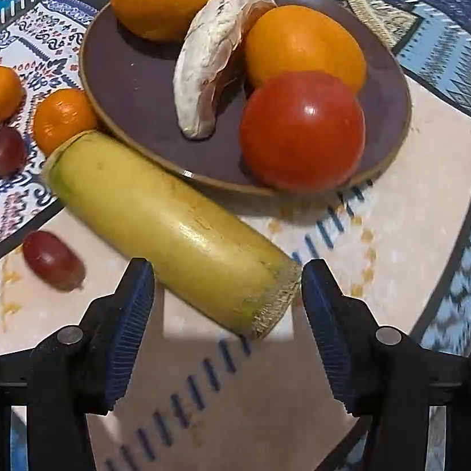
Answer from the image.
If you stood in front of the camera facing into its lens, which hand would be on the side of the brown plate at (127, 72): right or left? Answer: right
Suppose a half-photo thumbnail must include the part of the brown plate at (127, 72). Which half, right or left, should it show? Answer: left
